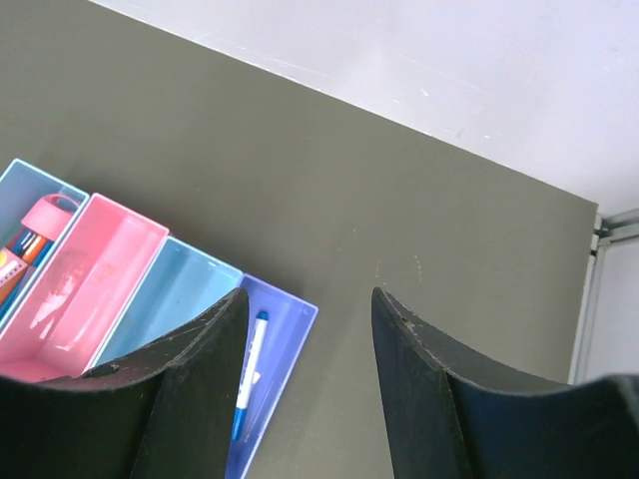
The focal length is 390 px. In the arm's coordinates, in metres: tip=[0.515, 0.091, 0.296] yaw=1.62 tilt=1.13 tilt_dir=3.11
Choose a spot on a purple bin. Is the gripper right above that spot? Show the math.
Purple bin: pixel (292, 314)
Where the gripper would land: (272, 326)
Error right in the image ≈ 0.021 m
Error up in the image ≈ 0.013 m
Image right, in the arm's axes = (cos(yaw), sin(yaw)) = (cos(1.62), sin(1.62)) = (-0.049, 0.999)
Image up, in the arm's axes = (-sin(yaw), cos(yaw)) = (-0.999, -0.049)
Move = error right · image right + error up · image up = 0.021 · (-0.049, 0.999) + 0.013 · (-0.999, -0.049) = (-0.014, 0.020) m
Target = tip + move = (0.515, 0.091) + (-0.014, 0.020) = (0.501, 0.111) m
Distance to move = √((-0.014)² + 0.020²) = 0.024 m
Lined up (within 0.02 m)? 0.024 ≥ 0.02, so no
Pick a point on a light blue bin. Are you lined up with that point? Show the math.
Light blue bin: pixel (185, 279)
Where the gripper would land: (272, 326)
Error right in the image ≈ -0.090 m
Error up in the image ≈ 0.046 m
Image right, in the arm's axes = (cos(yaw), sin(yaw)) = (cos(1.62), sin(1.62)) = (-0.049, 0.999)
Image up, in the arm's axes = (-sin(yaw), cos(yaw)) = (-0.999, -0.049)
Move = error right · image right + error up · image up = -0.090 · (-0.049, 0.999) + 0.046 · (-0.999, -0.049) = (-0.042, -0.092) m
Target = tip + move = (0.515, 0.091) + (-0.042, -0.092) = (0.473, -0.001) m
Distance to move = √((-0.042)² + (-0.092)²) = 0.101 m
Lined up (within 0.02 m)? 0.101 ≥ 0.02, so no
